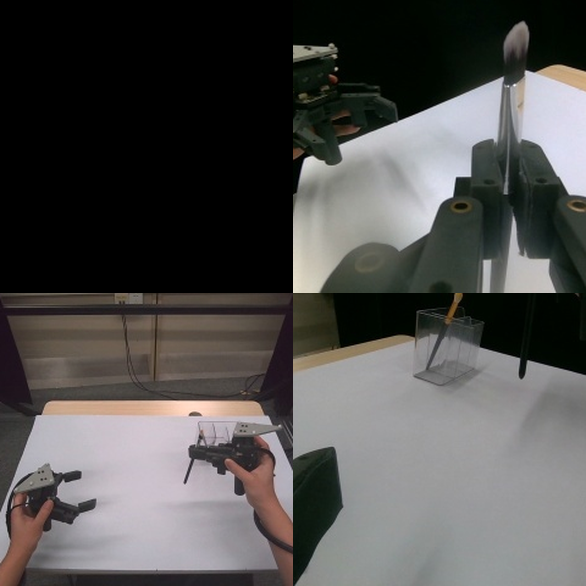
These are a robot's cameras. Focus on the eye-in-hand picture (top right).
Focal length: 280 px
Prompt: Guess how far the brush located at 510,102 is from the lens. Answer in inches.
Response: 3.4 inches

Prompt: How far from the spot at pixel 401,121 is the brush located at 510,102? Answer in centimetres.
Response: 50.7 centimetres

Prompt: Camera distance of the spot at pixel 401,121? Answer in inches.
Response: 22.9 inches

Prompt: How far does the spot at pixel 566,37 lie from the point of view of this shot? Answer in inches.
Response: 42.8 inches

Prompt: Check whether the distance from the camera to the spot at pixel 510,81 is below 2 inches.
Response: Nope

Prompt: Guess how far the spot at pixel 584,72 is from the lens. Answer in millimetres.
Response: 559 millimetres

